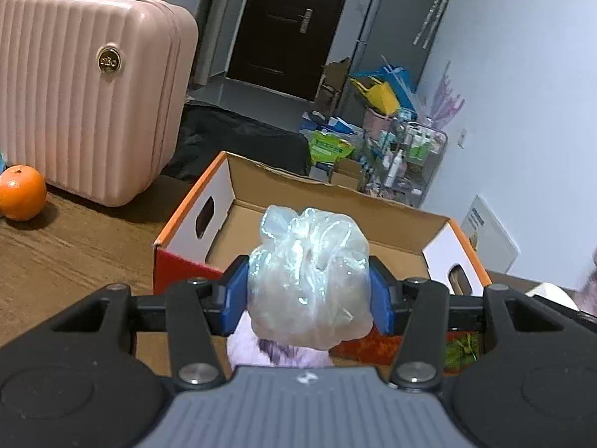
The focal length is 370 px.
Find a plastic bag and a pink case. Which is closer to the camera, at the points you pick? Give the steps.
Plastic bag: pixel (309, 289), depth: about 12.7 cm
Pink case: pixel (76, 79), depth: about 31.9 cm
Compare the depths: 12.7 < 31.9
Closer to the camera: plastic bag
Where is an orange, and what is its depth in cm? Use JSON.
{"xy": [21, 192], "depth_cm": 29.9}
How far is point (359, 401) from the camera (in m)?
0.053
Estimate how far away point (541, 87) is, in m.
1.125
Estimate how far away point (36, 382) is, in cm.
4.5
